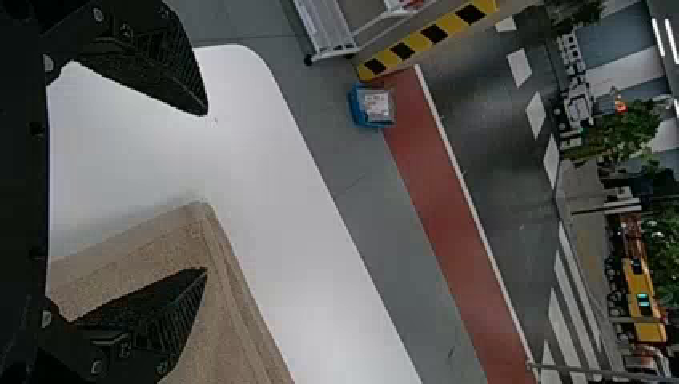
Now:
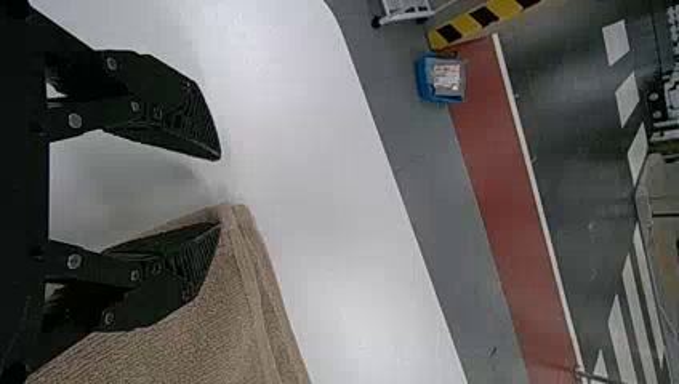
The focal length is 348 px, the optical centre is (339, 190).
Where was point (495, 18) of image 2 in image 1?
[412, 51]
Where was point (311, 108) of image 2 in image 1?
[254, 132]
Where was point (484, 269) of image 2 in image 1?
[432, 277]
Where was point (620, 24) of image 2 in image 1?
[521, 52]
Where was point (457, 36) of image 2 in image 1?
[382, 68]
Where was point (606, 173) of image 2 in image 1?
[528, 180]
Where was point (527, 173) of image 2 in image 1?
[460, 185]
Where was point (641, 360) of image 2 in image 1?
[581, 345]
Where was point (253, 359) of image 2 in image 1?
[227, 314]
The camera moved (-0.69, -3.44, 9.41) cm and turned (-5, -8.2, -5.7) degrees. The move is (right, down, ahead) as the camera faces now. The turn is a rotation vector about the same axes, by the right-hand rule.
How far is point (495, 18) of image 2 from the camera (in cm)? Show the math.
Match in image 1: (412, 51)
Lens distortion: small
With the camera's turn undone = (412, 51) rotated by (5, 8.2, 5.7) degrees = (487, 18)
Shift in x = 487 - 495 = -8 px, too small to triangulate
Estimated depth ~ 163.9 cm
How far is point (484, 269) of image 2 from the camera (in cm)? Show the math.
Match in image 1: (432, 277)
Lens distortion: small
With the camera's turn undone = (432, 277) rotated by (5, 8.2, 5.7) degrees = (477, 260)
Shift in y = 260 - 269 = -9 px, too small to triangulate
Estimated depth ~ 201.6 cm
